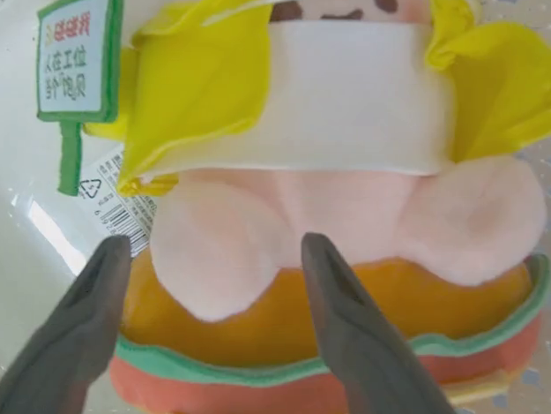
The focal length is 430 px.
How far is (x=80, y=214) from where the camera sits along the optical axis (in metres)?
0.19

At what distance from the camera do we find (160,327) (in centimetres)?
11.9

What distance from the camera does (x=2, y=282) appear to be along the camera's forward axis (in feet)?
0.64

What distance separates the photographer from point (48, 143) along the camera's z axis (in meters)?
0.18

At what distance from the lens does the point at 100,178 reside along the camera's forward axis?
17.7 centimetres
